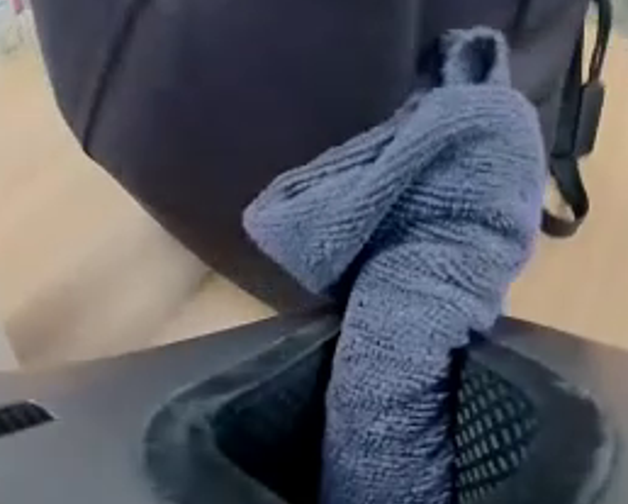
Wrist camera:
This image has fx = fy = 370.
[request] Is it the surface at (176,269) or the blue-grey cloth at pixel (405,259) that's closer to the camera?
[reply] the blue-grey cloth at pixel (405,259)
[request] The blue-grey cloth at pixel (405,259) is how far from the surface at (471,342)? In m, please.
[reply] ~0.026 m
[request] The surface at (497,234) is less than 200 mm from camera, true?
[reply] yep
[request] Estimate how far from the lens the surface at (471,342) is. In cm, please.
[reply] ~8.6 cm
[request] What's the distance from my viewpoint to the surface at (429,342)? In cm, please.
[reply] ~8.3 cm
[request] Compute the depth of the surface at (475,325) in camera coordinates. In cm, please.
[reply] ~8.5 cm
